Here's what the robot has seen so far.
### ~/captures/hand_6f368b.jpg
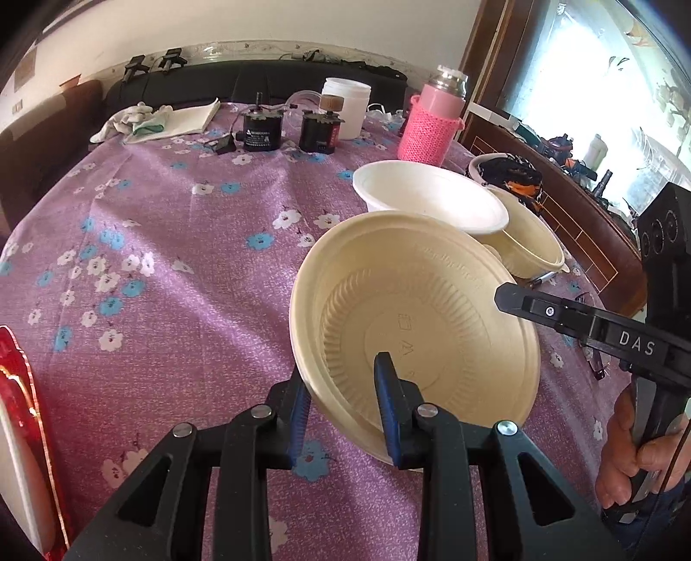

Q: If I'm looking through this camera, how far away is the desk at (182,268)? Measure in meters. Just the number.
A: 0.167
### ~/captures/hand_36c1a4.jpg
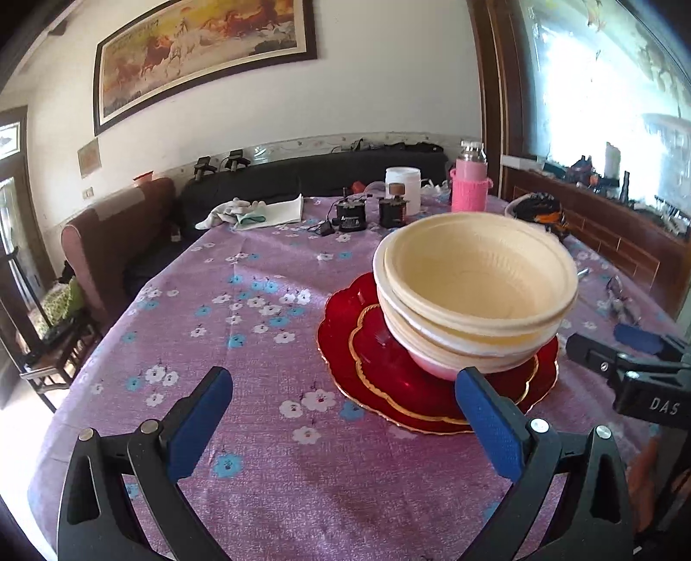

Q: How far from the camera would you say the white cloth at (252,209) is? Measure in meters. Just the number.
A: 0.657
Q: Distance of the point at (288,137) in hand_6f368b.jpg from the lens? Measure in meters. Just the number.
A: 0.375
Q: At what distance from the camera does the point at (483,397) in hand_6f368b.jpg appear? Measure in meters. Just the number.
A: 0.137
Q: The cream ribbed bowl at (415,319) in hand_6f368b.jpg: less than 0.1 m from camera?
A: no
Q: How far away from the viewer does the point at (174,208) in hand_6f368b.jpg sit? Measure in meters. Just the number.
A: 0.219
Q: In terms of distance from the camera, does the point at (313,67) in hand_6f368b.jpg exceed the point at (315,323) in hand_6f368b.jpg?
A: yes
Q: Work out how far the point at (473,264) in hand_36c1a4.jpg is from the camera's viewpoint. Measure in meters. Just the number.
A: 0.217
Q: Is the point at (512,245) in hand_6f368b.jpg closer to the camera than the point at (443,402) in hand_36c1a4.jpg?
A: no
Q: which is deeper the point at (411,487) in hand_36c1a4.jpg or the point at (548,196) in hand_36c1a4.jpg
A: point at (548,196) in hand_36c1a4.jpg
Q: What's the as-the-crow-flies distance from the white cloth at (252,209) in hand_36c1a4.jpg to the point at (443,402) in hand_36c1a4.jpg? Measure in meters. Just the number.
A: 0.653
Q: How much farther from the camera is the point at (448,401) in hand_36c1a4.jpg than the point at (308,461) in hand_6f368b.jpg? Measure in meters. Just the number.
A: 0.052
